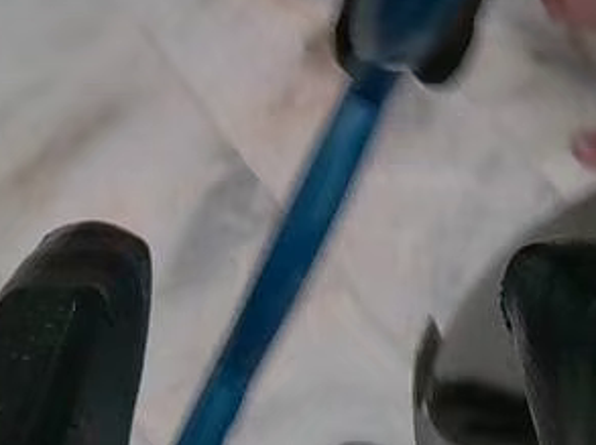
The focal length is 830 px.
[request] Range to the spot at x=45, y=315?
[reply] Approximately 7.0 centimetres.
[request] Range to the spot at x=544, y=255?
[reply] Approximately 9.2 centimetres.
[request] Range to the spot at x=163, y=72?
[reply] Approximately 105.0 centimetres.
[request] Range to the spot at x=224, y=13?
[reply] Approximately 111.8 centimetres.
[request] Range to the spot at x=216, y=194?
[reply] Approximately 97.1 centimetres.
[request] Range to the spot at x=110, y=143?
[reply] Approximately 98.5 centimetres.
